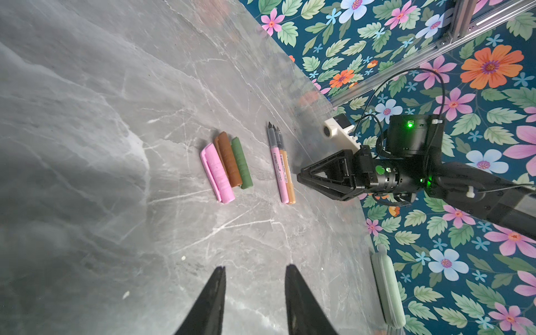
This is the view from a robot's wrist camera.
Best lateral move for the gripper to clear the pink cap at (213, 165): right.
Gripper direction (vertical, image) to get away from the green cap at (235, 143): down.
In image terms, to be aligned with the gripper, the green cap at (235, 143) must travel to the right.
